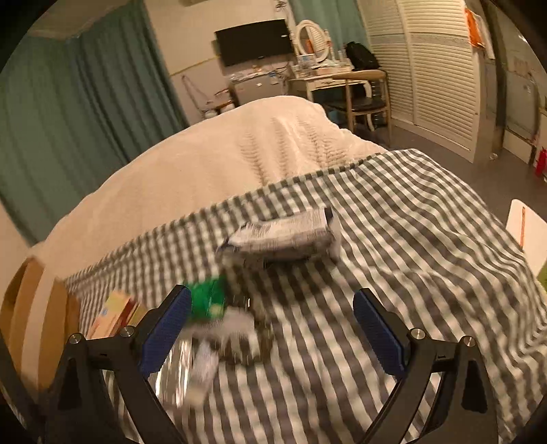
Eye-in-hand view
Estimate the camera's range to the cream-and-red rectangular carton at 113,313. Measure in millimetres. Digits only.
204

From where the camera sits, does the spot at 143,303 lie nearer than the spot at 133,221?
yes

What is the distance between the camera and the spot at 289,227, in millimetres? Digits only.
207

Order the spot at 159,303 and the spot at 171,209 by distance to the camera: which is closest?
spot at 159,303

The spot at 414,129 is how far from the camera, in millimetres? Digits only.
1776

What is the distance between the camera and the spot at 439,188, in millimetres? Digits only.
213

